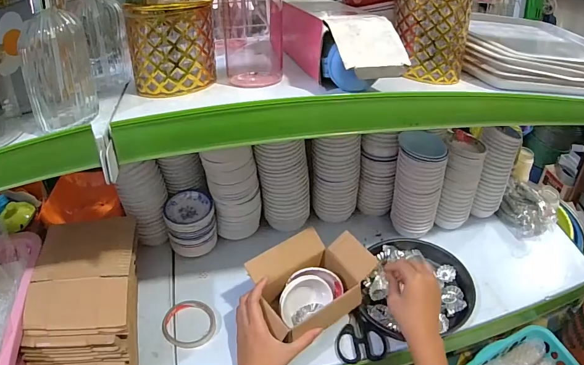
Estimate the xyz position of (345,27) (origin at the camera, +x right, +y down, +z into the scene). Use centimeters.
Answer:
(5.4, -16.0, 36.5)

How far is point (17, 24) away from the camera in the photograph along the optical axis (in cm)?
33.9

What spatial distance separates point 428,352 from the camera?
41.6 centimetres

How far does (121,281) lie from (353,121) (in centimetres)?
36.2

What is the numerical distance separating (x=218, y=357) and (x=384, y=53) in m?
0.470

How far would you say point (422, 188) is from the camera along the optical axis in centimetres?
66.7

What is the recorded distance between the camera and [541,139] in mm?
2622

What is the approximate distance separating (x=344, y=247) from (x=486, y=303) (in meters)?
0.288

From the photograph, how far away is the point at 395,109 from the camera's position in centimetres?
40.7

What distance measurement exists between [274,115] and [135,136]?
0.138m

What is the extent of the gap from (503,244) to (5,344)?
0.898m

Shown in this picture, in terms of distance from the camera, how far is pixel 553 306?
0.656 metres

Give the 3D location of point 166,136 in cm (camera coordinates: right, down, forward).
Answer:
(-12.2, -4.7, 35.4)

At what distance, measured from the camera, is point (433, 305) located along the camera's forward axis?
454mm

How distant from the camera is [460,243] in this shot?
0.706 metres

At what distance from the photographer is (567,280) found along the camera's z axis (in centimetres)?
61.8

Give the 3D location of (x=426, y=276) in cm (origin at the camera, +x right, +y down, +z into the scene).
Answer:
(17.7, 12.1, 46.3)
